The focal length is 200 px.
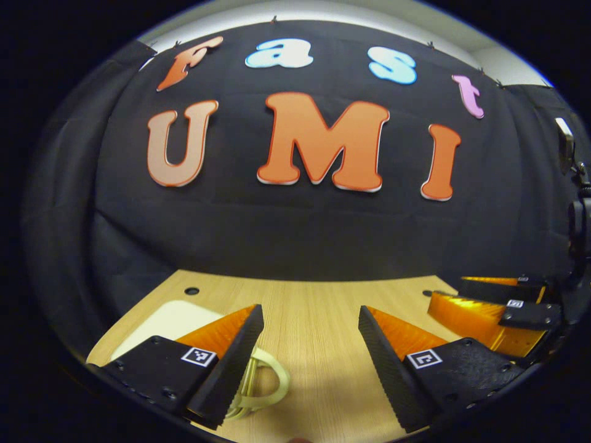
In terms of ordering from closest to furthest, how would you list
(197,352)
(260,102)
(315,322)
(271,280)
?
(197,352)
(260,102)
(315,322)
(271,280)

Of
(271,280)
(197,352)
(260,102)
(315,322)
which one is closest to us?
(197,352)

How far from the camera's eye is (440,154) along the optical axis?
0.485 metres

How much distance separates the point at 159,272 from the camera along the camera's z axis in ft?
2.141

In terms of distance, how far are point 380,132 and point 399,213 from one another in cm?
29.6

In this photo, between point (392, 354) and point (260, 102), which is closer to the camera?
point (392, 354)

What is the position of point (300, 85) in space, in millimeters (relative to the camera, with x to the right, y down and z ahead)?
(3, -436, 433)

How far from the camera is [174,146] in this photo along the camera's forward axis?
1.563 ft

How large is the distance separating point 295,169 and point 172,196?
394mm

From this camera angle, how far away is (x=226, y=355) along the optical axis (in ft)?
0.239

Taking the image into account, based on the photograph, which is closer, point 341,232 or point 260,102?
point 260,102

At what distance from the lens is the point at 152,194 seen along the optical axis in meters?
0.525

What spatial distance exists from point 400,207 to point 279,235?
39.5cm

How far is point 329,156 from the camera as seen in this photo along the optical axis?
0.507 meters

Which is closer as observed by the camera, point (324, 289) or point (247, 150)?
point (247, 150)

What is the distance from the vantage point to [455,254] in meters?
0.648

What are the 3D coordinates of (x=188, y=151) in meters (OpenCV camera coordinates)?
(-0.317, -0.233, 0.483)

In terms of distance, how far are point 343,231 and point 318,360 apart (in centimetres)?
43.4

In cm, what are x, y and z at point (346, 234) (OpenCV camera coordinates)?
(15.7, 4.4, 59.6)

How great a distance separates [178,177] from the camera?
50.9 centimetres

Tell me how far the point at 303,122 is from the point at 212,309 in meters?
0.711

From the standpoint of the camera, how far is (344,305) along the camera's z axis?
2.027ft

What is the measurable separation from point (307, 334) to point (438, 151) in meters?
0.774
